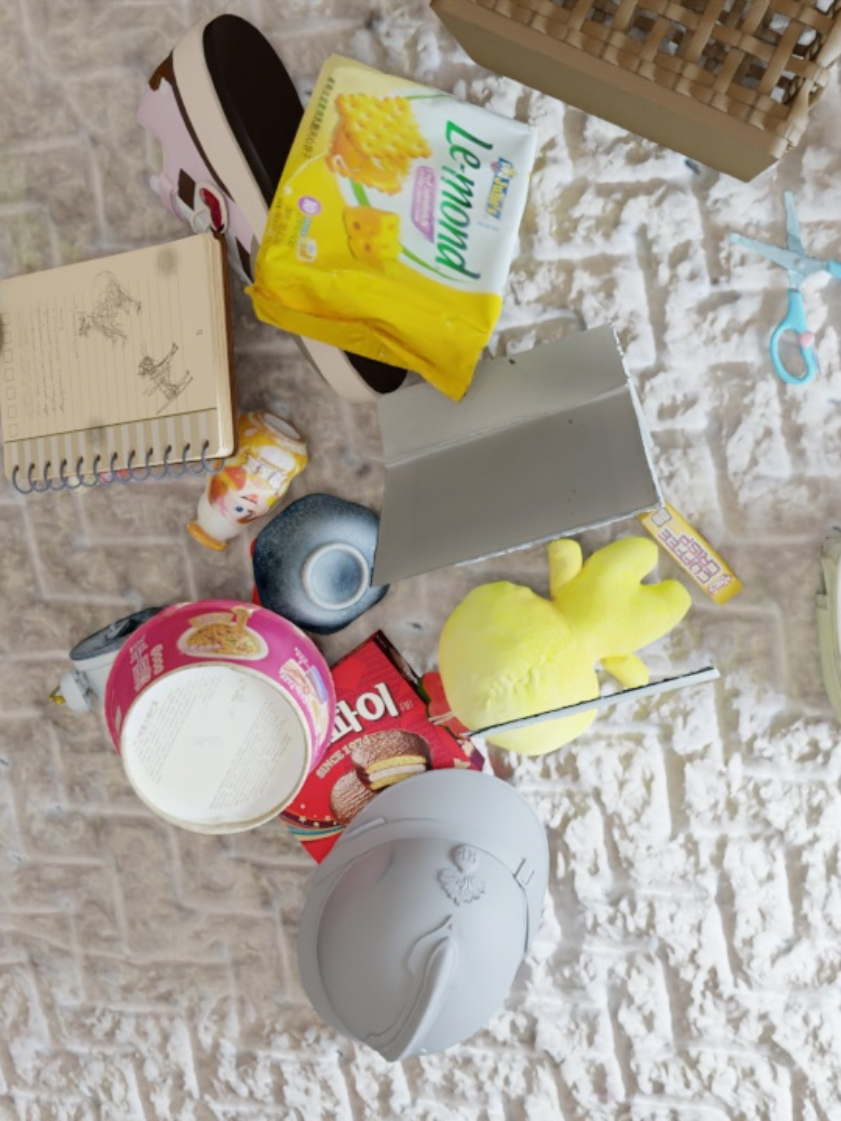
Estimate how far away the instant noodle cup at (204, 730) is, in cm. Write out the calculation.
Opposite edges: (217, 599), (217, 834)
Actual size ≈ 17.4 cm
Size in the image = 834 - 599 = 235 px
Focal length ≈ 1430 px
Depth = focal length * actual size / size in the image = 1430 * 17.4 / 235 = 105.9 cm
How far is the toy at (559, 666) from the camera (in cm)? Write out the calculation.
Opposite edges: (447, 618), (682, 618)
Actual size ≈ 17.3 cm
Size in the image = 682 - 447 = 235 px
Depth = focal length * actual size / size in the image = 1430 * 17.3 / 235 = 105.3 cm
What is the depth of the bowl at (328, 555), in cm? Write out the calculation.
Opposite edges: (320, 492), (320, 635)
Actual size ≈ 10.7 cm
Size in the image = 635 - 492 = 143 px
Depth = focal length * actual size / size in the image = 1430 * 10.7 / 143 = 107.0 cm
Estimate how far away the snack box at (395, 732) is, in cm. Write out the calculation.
Opposite edges: (280, 817), (432, 700)
Actual size ≈ 15.1 cm
Size in the image = sqrt((432 - 280)^2 + (817 - 700)^2) = 192 px
Depth = focal length * actual size / size in the image = 1430 * 15.1 / 192 = 112.5 cm
